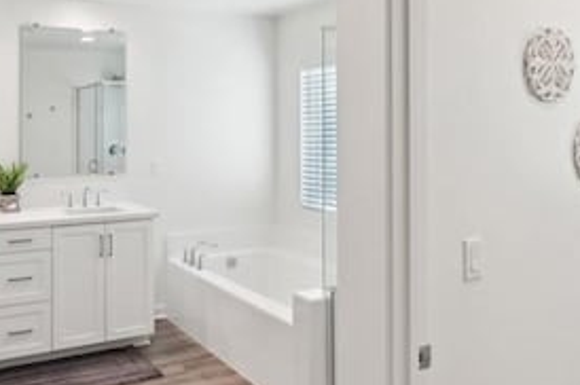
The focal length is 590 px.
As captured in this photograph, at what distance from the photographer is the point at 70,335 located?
365cm

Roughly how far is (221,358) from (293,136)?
194 cm

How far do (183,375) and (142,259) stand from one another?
785 mm

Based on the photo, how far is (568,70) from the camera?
199 centimetres

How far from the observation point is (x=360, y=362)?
5.50 feet

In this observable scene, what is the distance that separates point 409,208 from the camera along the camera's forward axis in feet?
5.01

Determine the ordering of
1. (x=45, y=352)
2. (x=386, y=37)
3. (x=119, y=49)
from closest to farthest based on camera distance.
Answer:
1. (x=386, y=37)
2. (x=45, y=352)
3. (x=119, y=49)

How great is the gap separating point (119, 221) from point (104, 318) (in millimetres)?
631

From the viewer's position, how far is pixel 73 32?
4.03 m

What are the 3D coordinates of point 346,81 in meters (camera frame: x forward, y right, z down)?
(1.61, 0.14, -0.30)

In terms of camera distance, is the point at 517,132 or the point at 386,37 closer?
the point at 386,37

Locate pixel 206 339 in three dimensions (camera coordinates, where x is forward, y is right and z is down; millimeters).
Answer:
(4058, -596, 979)

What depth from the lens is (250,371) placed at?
11.7 ft

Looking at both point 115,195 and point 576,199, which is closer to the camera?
point 576,199

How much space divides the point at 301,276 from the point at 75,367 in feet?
6.08

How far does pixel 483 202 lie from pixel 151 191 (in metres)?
3.17

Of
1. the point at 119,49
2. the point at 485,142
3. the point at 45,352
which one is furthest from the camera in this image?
the point at 119,49

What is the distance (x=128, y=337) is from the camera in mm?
3877

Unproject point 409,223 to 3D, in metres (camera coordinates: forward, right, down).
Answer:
(1.53, 0.27, 0.07)

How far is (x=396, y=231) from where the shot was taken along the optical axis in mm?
1528

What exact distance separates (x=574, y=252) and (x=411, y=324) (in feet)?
2.56

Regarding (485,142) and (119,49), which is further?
(119,49)

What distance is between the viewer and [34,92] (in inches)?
155
